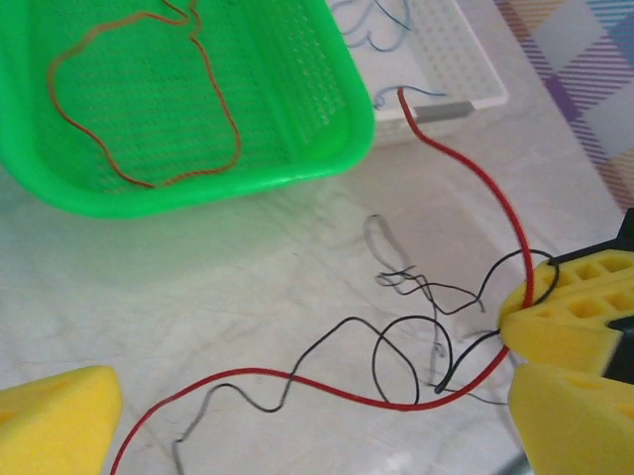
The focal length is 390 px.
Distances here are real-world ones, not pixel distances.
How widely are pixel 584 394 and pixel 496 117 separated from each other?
0.557 metres

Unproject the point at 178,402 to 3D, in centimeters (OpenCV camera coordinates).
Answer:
(-9.9, 12.2, 28.8)

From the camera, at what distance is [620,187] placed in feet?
2.086

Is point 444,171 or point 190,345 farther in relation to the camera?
point 444,171

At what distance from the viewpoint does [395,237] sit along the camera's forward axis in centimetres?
41.1

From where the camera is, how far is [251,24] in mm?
432

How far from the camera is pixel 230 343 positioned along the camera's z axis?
0.316 m

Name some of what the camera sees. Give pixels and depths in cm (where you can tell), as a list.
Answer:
- brownish wire [226,110]
- table [149,298]: 30.6 cm
- green basket [326,119]: 35.9 cm

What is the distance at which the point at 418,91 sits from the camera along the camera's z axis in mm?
502

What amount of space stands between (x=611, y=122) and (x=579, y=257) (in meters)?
0.612

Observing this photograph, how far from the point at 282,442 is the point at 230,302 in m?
0.119

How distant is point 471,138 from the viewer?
51.1 centimetres

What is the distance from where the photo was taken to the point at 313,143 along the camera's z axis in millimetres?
378

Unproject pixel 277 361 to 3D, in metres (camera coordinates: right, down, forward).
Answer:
(-0.028, 0.103, 0.324)

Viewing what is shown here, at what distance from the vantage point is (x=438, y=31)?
484mm

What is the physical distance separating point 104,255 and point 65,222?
0.040 m

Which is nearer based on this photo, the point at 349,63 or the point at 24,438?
the point at 24,438

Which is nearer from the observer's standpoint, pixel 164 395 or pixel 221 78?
pixel 164 395
